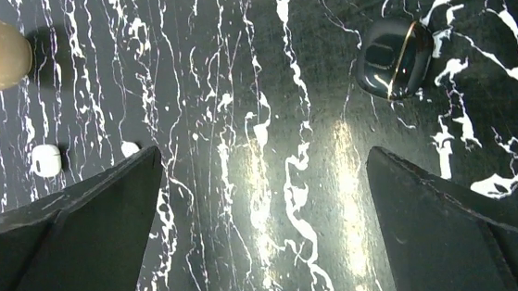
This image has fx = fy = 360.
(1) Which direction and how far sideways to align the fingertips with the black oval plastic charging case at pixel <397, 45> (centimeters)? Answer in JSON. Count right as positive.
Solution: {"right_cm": 8.5}
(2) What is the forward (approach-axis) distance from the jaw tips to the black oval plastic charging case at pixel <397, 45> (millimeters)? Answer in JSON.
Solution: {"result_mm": 94}
